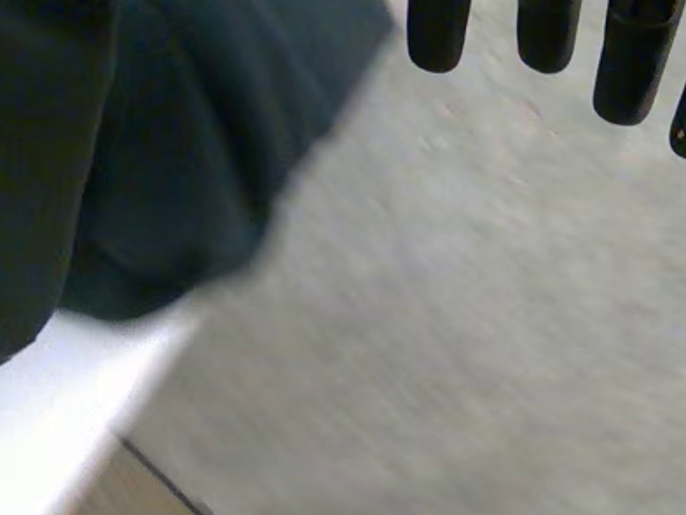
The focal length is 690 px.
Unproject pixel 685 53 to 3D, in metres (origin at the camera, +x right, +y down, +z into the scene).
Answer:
(0.263, -0.157, 0.516)

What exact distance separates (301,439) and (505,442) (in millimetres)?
278

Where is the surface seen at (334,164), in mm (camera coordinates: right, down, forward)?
(-7, -87, 666)

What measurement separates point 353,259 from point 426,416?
237mm

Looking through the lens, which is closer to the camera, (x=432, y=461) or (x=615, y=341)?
(x=615, y=341)

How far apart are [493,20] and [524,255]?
223 millimetres

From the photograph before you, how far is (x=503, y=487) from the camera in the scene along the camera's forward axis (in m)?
0.86

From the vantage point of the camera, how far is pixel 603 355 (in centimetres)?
69.8

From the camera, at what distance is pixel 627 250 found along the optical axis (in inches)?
24.54

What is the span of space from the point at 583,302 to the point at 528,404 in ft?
0.53

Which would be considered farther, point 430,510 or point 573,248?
point 430,510

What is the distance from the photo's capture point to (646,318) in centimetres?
65.8

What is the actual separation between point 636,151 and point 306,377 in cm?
47.0

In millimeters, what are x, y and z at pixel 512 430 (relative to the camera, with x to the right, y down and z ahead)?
(203, 207, 798)

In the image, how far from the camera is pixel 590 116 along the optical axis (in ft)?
1.86

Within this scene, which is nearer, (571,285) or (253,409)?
(571,285)

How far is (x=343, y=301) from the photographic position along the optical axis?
76.0 cm

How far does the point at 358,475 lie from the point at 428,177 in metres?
0.48

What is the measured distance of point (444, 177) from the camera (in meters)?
0.64

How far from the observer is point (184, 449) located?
1.02 m

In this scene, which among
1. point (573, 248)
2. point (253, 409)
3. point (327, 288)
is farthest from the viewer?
point (253, 409)

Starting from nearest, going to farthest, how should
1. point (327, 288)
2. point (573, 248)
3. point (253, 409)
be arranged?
point (573, 248) → point (327, 288) → point (253, 409)

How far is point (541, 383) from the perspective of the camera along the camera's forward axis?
74.4 centimetres
